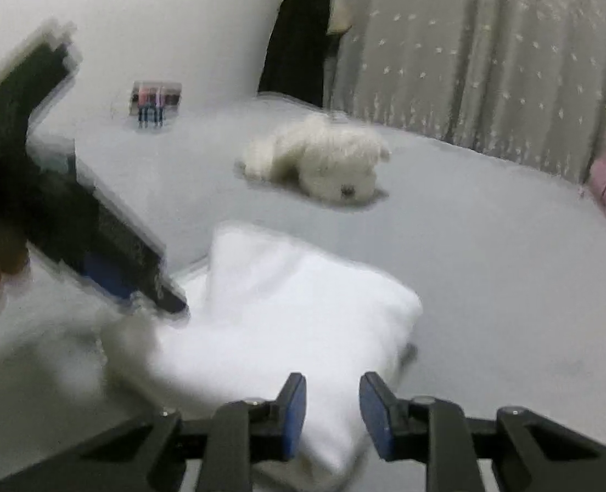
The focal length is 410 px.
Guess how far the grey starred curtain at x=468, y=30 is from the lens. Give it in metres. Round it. I'd estimate 2.16 m.
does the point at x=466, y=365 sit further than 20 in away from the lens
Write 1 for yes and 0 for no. 0
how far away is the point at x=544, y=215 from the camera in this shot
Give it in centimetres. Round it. That's 73 cm.
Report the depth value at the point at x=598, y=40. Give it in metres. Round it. About 1.71 m.
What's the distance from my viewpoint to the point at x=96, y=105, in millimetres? It's about 1665 mm away.
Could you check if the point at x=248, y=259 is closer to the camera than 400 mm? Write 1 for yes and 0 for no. 1
